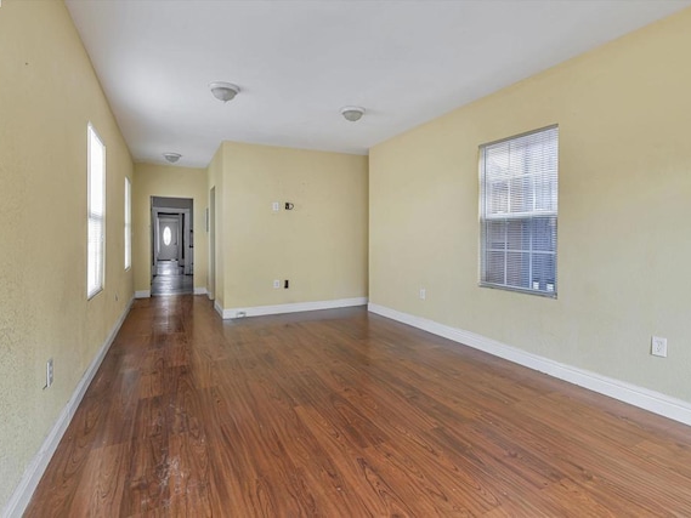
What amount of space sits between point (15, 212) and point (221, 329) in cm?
322

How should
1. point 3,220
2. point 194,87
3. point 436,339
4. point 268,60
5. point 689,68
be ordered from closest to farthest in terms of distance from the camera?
point 3,220 < point 689,68 < point 268,60 < point 194,87 < point 436,339

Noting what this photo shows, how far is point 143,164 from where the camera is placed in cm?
684

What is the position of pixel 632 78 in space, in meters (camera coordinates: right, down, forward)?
(1.88, -1.18, 2.41)

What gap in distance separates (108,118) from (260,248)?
7.58ft

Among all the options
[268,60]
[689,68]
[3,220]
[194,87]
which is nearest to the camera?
[3,220]

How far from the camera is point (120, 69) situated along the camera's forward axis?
9.89ft

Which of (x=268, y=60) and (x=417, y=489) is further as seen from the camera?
(x=268, y=60)

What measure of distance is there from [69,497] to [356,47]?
2964 millimetres

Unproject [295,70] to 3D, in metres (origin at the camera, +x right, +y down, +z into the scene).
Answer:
(-0.39, -1.50, 3.00)

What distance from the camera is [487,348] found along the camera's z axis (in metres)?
3.54

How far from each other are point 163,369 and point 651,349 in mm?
3582

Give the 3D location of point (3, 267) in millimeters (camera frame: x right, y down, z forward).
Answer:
(-1260, 31, 1423)

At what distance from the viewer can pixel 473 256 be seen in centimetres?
371

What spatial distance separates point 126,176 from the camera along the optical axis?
5.47m

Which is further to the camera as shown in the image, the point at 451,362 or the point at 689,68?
the point at 451,362

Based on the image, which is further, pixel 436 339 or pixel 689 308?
pixel 436 339

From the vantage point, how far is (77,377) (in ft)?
8.22

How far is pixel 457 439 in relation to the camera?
2046mm

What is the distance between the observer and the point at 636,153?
2406mm

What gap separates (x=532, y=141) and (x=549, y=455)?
2393 millimetres

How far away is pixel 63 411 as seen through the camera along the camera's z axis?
2174 mm

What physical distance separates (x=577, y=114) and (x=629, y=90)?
1.14ft
